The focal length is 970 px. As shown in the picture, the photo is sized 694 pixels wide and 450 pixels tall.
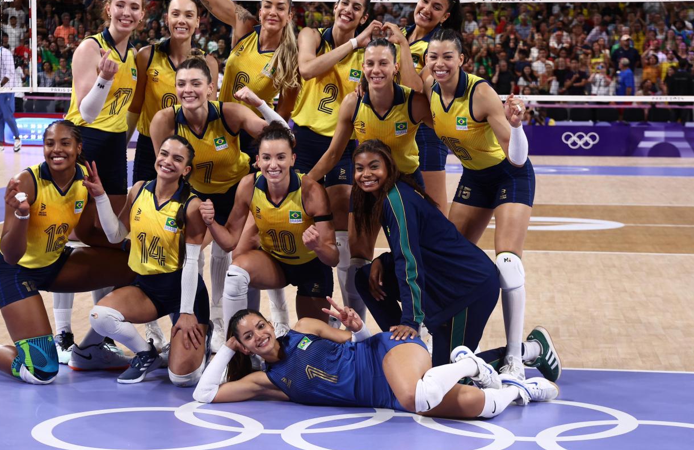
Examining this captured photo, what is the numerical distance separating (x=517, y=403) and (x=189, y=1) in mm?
3061

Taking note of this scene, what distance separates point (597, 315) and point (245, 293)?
8.53ft

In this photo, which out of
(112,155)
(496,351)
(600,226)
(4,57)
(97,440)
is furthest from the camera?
(4,57)

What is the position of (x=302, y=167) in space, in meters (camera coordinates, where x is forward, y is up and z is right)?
(6.18, 0.37, -0.28)

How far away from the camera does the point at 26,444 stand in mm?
4105

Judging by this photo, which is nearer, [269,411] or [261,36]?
[269,411]

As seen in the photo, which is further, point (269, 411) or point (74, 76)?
point (74, 76)

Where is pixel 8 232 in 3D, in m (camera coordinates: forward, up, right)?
(5.12, -0.04, -1.78)

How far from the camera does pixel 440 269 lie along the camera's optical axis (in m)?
4.92

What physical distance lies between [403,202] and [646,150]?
588 inches

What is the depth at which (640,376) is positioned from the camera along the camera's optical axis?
5.19 meters

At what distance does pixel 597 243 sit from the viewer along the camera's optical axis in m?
9.31

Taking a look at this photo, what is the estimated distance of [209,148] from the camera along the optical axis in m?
5.75

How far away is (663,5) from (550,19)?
2.26 meters

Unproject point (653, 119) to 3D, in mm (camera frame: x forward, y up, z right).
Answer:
(19054, 2081, 6053)

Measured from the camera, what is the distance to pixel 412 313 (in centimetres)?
460

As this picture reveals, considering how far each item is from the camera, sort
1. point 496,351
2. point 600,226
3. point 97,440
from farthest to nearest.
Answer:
point 600,226 → point 496,351 → point 97,440

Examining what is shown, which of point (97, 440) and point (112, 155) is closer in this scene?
point (97, 440)

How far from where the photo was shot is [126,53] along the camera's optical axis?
5.93m

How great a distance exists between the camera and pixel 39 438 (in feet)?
13.7

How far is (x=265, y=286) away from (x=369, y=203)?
2.90 ft

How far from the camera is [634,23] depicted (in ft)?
61.2

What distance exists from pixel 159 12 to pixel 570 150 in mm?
8244
